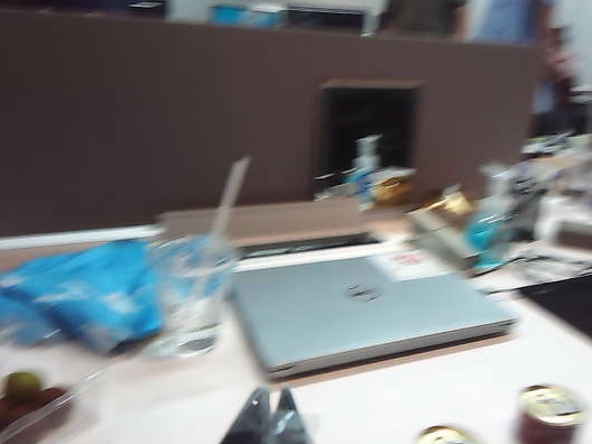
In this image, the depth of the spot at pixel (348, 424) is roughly 472 mm.
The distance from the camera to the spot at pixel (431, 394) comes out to 514 mm.
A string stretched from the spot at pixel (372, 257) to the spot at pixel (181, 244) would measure 323 mm.
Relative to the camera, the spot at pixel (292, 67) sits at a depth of 848 mm.
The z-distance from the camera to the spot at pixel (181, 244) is 567 mm.
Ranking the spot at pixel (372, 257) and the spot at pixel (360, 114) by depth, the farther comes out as the spot at pixel (360, 114).
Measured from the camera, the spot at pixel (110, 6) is 2051 mm away.
